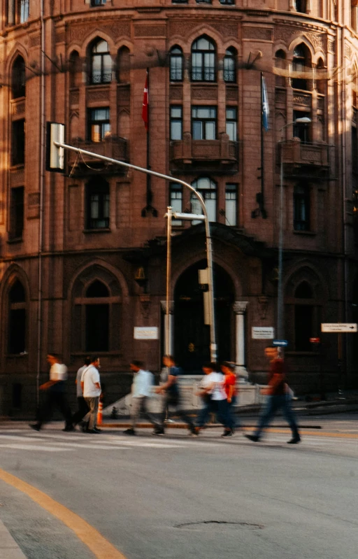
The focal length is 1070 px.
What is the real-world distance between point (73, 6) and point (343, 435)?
1074 inches

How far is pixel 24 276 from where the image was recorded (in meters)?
43.6

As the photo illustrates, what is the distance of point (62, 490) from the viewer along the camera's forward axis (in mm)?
11227

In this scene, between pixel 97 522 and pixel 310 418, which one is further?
pixel 310 418

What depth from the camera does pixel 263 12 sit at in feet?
140

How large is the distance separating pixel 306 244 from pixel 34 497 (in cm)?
3313

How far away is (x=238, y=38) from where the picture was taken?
42531 millimetres

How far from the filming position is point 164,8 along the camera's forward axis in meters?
42.2

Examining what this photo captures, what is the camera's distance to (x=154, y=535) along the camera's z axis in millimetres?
8266

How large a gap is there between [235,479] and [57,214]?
31615 mm

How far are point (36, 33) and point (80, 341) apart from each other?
12.9 m

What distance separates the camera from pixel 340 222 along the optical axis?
44.1 m

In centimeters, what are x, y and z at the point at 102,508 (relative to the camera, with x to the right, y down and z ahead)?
(-70, 209, 981)

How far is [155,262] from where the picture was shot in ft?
135

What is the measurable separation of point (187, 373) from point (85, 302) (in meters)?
4.97

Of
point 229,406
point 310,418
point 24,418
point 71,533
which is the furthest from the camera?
point 24,418

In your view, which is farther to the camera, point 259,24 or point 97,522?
point 259,24

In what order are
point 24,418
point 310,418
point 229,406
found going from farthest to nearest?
point 24,418, point 310,418, point 229,406

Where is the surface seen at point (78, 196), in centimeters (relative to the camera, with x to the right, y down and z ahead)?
(-399, -328, 4266)

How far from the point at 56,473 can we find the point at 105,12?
32427 millimetres

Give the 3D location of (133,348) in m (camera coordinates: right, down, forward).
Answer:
(-1.76, 2.63, 41.25)

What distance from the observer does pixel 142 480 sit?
12.0 meters

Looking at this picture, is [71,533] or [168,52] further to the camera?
[168,52]
